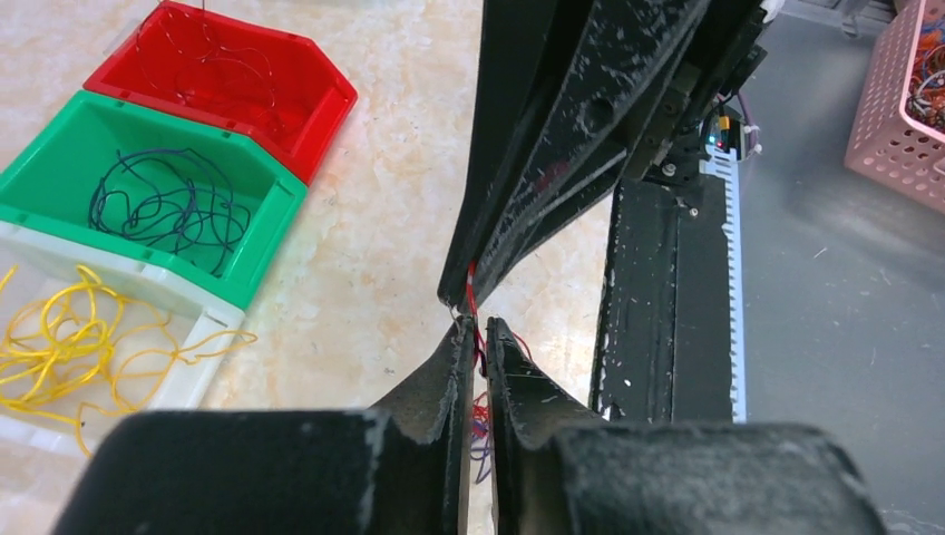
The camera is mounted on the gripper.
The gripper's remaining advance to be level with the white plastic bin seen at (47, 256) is 13.7cm.
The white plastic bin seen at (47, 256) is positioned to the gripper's left.
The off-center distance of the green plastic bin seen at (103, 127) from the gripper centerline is 31.0cm to the left.
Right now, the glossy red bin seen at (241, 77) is 44.8cm from the gripper tips.
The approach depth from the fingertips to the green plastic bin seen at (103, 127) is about 25.8cm.
